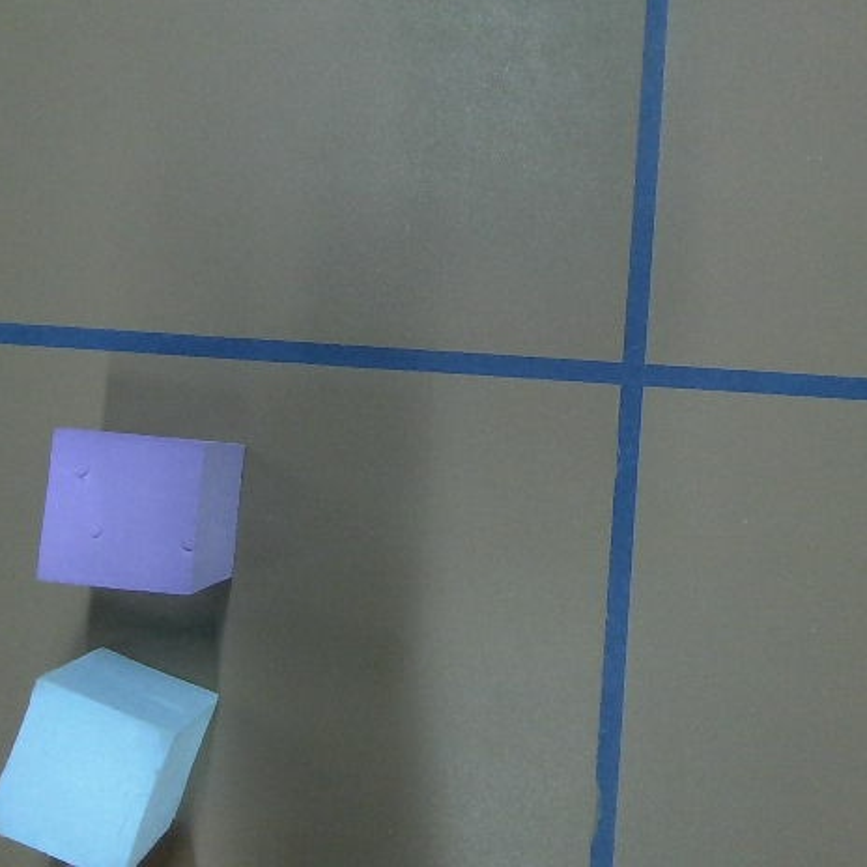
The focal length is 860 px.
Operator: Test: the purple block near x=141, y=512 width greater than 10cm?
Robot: no
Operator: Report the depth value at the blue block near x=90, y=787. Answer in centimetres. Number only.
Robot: 32.8
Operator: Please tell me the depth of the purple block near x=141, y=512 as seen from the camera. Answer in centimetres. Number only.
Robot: 33.5
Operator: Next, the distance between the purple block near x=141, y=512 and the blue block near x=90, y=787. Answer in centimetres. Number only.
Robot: 10.6
